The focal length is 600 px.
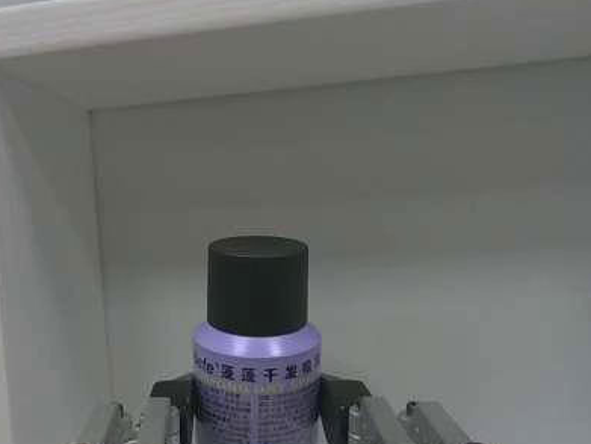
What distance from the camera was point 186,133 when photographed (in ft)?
0.935

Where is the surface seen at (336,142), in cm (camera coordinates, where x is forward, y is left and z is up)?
(28.2, -1.8, 3.6)

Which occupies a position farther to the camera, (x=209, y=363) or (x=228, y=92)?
(x=228, y=92)

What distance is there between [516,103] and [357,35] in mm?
100

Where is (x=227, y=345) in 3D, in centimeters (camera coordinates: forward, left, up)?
(18.1, 2.1, -3.8)

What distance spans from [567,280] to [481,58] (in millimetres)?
105

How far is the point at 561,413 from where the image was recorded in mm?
276

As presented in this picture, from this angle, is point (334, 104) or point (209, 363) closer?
point (209, 363)

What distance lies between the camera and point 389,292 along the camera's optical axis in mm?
281

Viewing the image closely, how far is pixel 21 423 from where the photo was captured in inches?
7.80

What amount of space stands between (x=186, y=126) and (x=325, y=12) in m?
0.116

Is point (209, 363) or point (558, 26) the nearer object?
point (209, 363)

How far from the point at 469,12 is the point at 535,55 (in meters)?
0.073

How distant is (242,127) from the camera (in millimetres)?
284

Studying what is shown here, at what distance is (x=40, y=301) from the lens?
22.0cm

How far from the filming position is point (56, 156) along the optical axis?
9.66 inches

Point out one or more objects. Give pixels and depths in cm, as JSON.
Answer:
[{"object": "white shelf", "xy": [346, 14], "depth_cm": 18.9}]

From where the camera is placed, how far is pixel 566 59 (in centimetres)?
27.4
